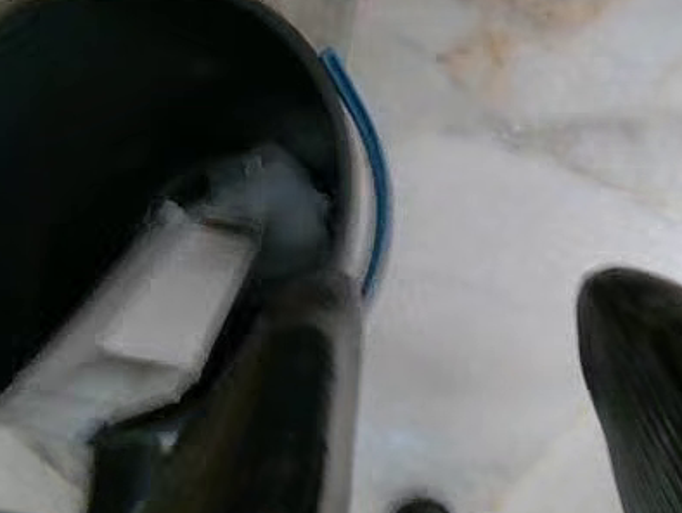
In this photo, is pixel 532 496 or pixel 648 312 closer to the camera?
pixel 648 312

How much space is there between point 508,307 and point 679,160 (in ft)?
0.675

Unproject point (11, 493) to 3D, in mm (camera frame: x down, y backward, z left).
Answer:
(215, -650, 299)

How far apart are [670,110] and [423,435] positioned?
1.217 feet

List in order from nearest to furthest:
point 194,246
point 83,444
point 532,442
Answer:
point 83,444 < point 194,246 < point 532,442

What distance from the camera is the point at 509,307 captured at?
61.8 cm

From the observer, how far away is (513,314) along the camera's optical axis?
0.617m

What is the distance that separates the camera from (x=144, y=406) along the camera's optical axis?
1.224ft

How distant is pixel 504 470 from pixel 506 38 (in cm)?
39.3

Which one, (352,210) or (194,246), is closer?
(352,210)

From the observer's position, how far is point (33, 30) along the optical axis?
40.5cm

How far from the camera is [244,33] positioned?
427 millimetres

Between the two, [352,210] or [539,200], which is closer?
[352,210]

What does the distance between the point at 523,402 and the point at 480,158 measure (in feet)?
0.729

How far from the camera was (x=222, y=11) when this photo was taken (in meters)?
0.409

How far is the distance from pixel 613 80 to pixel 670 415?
0.632m

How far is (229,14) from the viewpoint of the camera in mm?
409

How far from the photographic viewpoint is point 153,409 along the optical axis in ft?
1.225

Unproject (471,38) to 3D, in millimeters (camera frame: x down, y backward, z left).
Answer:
(-205, -653, -124)

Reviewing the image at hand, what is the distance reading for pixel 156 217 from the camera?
0.593m

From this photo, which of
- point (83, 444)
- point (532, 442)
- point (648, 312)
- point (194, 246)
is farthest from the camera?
point (532, 442)

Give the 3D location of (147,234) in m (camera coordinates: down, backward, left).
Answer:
(-0.017, -0.571, 0.155)

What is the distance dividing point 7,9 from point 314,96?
0.175 meters
